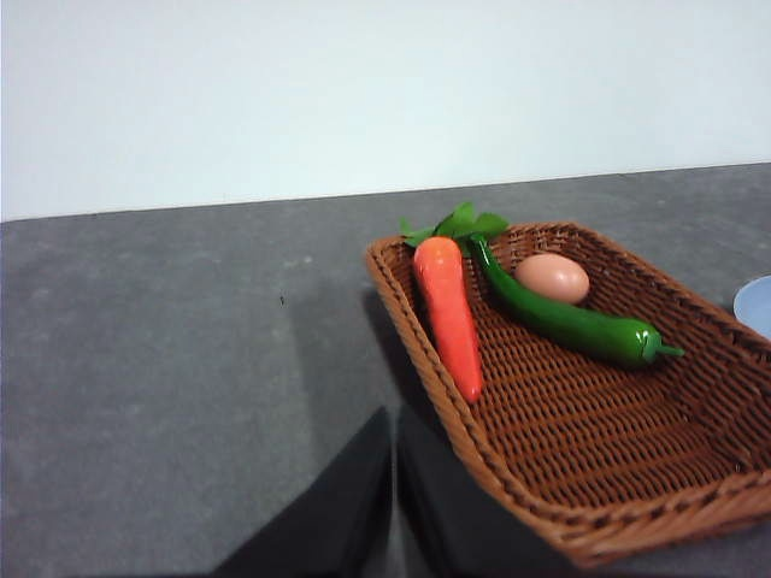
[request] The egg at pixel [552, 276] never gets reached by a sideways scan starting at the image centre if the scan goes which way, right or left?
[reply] left
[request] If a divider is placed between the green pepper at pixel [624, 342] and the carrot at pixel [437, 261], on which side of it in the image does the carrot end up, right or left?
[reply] left
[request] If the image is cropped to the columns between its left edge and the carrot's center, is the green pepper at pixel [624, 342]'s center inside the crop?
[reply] no
